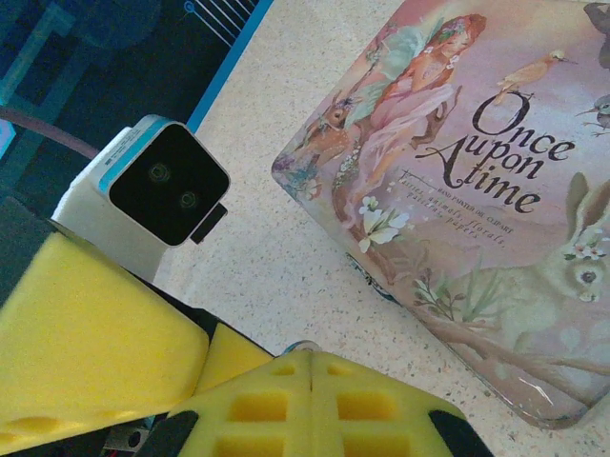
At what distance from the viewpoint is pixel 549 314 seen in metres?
0.146

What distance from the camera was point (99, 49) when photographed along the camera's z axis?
1.915 ft

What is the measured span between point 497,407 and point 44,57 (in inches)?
27.49

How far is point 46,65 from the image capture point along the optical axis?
549 millimetres

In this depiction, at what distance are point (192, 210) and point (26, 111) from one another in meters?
0.560

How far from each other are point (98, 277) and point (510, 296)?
0.154 m

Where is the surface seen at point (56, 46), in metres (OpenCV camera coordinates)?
(-0.372, -0.278, 0.550)

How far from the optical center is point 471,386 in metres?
0.229

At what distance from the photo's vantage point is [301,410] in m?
0.064

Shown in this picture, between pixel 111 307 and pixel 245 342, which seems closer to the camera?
pixel 111 307

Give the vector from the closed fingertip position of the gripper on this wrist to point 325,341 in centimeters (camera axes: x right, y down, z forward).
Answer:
(1.4, 5.5, 21.5)

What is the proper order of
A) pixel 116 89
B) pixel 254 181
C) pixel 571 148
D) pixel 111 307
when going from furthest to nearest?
pixel 116 89 → pixel 254 181 → pixel 571 148 → pixel 111 307

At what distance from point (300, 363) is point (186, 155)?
10.6 centimetres

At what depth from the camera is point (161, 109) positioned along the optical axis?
670 millimetres

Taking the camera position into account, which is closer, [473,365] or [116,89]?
[473,365]

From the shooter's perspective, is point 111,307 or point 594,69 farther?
point 594,69

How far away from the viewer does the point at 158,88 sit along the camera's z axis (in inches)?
25.82

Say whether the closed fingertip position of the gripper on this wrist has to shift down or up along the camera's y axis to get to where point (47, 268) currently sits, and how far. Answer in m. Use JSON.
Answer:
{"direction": "up", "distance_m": 0.028}

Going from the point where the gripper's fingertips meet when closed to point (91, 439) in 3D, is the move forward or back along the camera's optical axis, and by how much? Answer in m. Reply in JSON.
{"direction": "forward", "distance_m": 0.034}

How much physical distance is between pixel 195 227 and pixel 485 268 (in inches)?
5.21

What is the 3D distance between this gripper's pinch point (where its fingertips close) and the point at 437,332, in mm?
98

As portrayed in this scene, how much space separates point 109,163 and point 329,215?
0.440 ft

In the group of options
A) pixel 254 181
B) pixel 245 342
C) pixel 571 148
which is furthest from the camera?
pixel 254 181

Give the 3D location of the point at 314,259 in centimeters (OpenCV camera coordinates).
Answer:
(0.7, 2.5, 35.1)

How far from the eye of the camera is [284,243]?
0.385m

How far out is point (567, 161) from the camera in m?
0.165

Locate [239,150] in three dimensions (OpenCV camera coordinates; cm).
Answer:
(-9.2, -11.3, 51.6)
